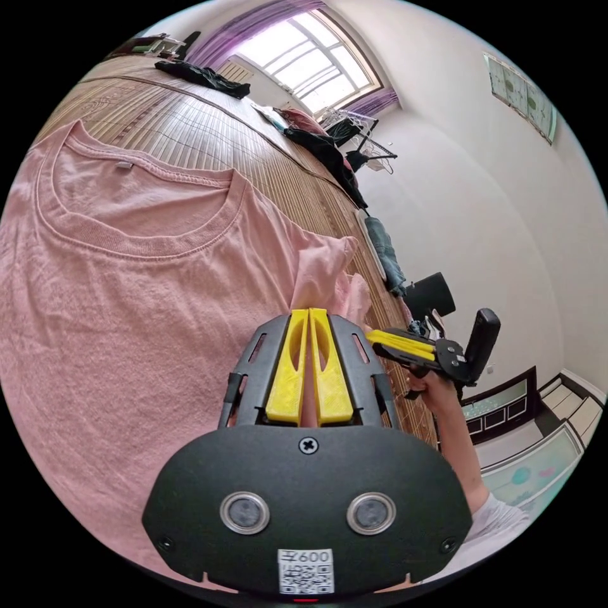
From where this photo was taken, how far away is the point at (365, 392)? Use cm.
Answer: 6.9
how far away is the point at (257, 449) from the camera in this shot
Use cm.
Answer: 4.3
Would the point at (358, 164) be more than 340 cm from the camera in this shot? Yes or no?
Answer: no
From where the camera sits, does the point at (340, 168) lie nearer than the point at (269, 384)? Yes or no?
Answer: no
